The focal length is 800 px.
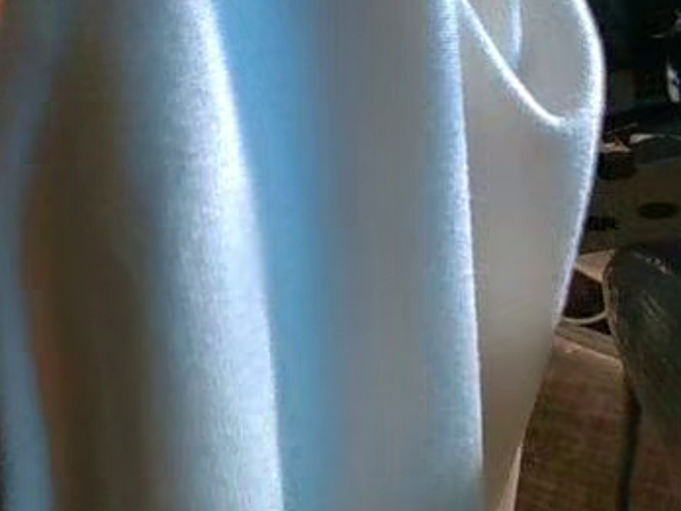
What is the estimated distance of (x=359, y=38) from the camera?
0.211 ft

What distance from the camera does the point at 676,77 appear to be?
0.103 metres

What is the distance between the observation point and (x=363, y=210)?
70mm

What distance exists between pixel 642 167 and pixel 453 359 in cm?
4.8

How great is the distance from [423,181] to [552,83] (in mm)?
25

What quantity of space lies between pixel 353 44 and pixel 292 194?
1.4cm

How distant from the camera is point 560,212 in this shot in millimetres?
86

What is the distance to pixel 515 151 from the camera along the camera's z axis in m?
0.081

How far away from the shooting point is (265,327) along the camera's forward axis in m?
0.066

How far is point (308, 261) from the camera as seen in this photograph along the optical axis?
7.0 cm

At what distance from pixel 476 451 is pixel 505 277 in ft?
0.061

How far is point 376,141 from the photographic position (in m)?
0.068

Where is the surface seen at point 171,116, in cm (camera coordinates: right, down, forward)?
(-1.2, -1.0, 5.7)

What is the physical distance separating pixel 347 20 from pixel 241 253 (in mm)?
21

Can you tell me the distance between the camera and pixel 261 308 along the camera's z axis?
0.065 meters

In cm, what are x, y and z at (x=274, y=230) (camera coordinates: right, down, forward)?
(-0.6, -0.2, 6.7)

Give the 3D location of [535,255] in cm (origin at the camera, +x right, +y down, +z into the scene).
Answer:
(2.1, 0.0, 8.6)

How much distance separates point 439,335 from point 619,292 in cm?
3.5
